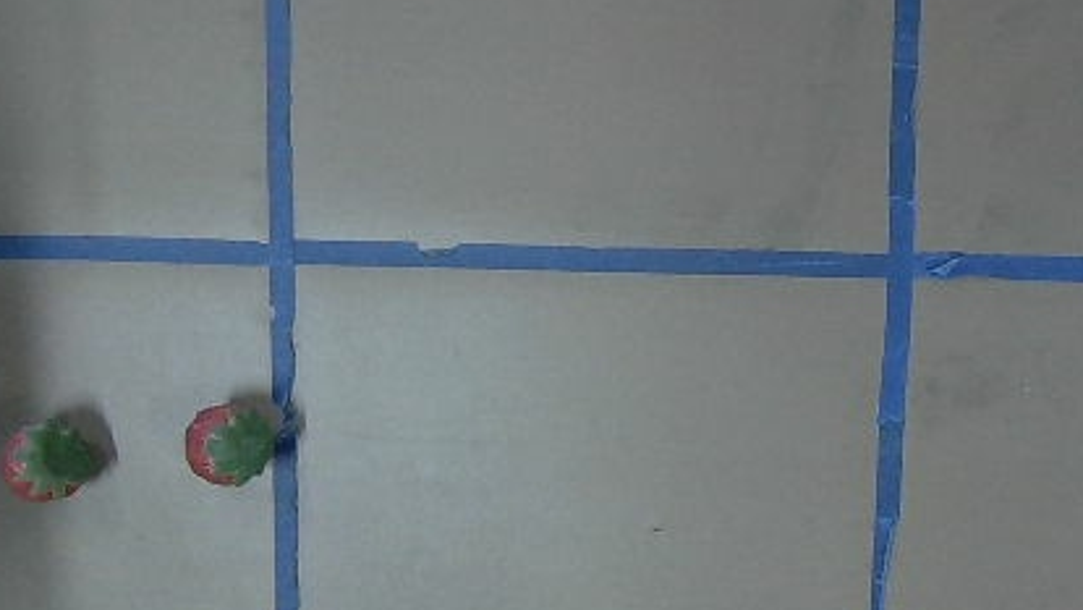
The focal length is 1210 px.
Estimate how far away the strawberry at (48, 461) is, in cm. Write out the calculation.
Actual size ≈ 3.1 cm
Edge pixels: (18, 431), (77, 491)
Apparent size = √((77 - 18)² + (491 - 431)²) = 84 px
Depth = focal length × actual size / apparent size = 1210 × 3.1 / 84 = 44.7 cm
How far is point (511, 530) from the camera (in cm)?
48.9
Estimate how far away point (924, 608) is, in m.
0.486
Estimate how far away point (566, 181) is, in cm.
47.2
